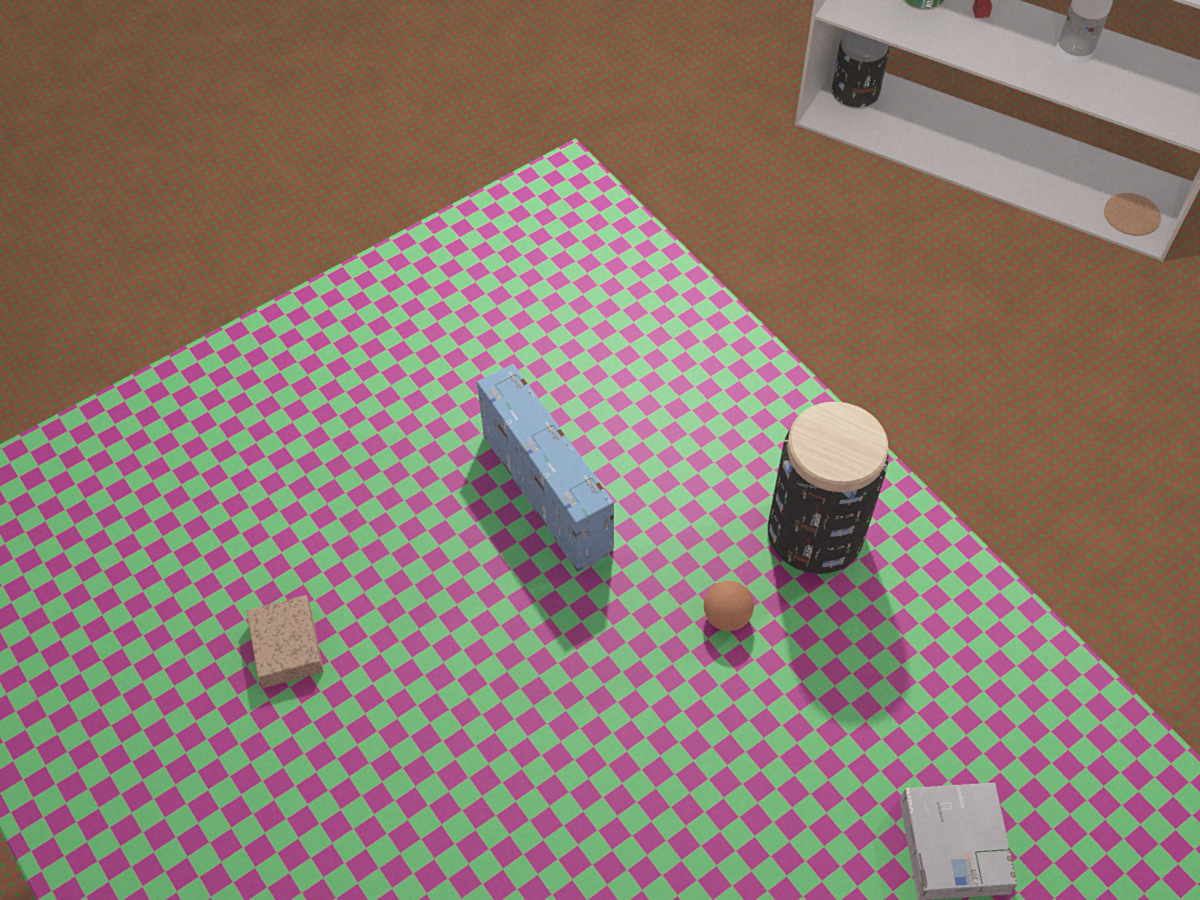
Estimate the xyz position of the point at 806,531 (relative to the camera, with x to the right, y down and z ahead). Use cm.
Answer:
(17.3, 6.8, 118.1)

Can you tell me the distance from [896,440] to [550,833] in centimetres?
118.4

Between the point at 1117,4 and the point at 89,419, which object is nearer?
the point at 89,419

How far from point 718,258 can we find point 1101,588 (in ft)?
2.63

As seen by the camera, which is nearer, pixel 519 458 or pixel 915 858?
pixel 915 858

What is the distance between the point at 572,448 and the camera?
120.8 cm

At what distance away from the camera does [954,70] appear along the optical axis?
2.58 meters

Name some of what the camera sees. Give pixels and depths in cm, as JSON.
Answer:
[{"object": "box", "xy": [284, 641], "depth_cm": 118.4}]

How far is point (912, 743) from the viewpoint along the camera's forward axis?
115.8 centimetres

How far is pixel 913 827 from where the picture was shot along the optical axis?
109.2cm

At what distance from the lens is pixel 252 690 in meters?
1.18

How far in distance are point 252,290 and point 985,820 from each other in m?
1.59

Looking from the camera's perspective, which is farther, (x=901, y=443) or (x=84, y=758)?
(x=901, y=443)

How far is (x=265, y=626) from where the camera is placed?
1191mm

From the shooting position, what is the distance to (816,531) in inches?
46.27

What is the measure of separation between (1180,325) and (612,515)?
1.43 metres

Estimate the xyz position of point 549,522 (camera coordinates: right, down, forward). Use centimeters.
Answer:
(-4.5, 6.4, 124.9)

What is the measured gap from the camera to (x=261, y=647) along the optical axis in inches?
46.50
